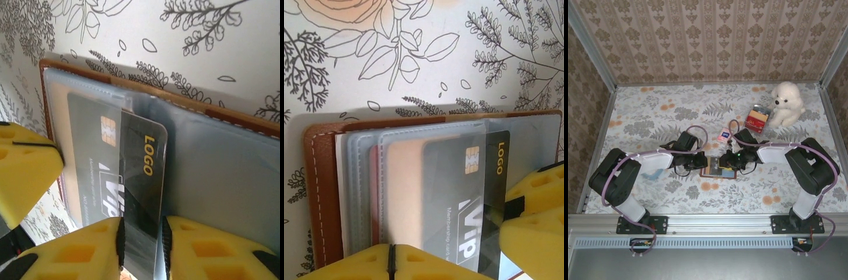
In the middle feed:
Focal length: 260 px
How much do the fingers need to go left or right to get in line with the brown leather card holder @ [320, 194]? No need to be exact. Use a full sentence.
The off-center distance of the brown leather card holder @ [320, 194] from the gripper centerline is 23mm left.
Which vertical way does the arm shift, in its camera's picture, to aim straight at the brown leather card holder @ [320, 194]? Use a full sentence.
In the camera picture, the jaws need to travel toward the brown leather card holder @ [320, 194] by going up.
